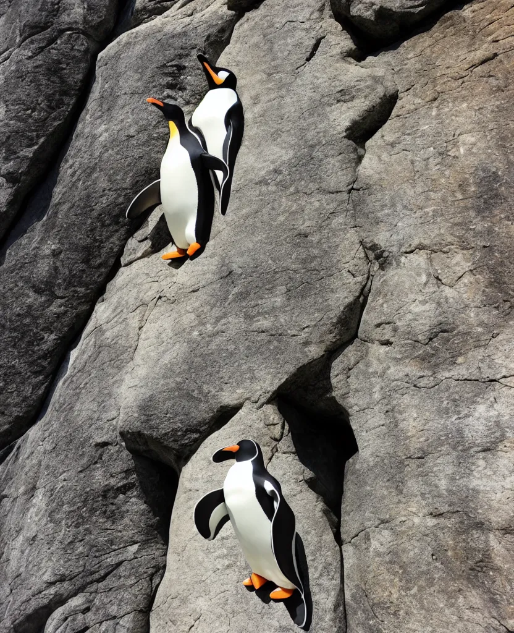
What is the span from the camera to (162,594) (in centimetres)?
332

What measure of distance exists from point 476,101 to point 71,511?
3.20m

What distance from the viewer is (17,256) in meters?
4.46

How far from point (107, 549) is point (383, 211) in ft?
7.94

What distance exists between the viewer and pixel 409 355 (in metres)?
3.06

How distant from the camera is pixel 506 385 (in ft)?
9.18

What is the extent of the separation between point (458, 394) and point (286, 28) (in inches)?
105

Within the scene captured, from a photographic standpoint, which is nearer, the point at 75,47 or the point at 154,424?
the point at 154,424

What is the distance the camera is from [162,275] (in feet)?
13.2

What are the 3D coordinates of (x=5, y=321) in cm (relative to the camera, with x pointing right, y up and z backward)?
(-172, -3, -433)

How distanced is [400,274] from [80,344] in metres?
2.23

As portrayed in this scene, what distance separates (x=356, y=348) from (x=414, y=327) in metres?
0.33

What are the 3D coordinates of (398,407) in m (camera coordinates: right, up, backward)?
(0.67, -0.43, -3.00)

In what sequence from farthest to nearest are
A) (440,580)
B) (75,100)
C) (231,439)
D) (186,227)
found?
(75,100) > (186,227) > (231,439) > (440,580)

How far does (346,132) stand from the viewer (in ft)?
11.9

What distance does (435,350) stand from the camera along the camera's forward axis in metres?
3.01

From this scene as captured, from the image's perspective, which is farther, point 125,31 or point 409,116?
point 125,31

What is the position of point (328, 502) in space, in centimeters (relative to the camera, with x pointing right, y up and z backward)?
(36, -94, -318)

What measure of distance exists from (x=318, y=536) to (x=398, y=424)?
2.13ft

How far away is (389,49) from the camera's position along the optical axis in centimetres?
388

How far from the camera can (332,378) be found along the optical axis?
128 inches

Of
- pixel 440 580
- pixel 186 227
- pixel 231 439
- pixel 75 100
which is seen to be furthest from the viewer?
pixel 75 100

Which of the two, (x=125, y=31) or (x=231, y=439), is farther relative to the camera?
(x=125, y=31)
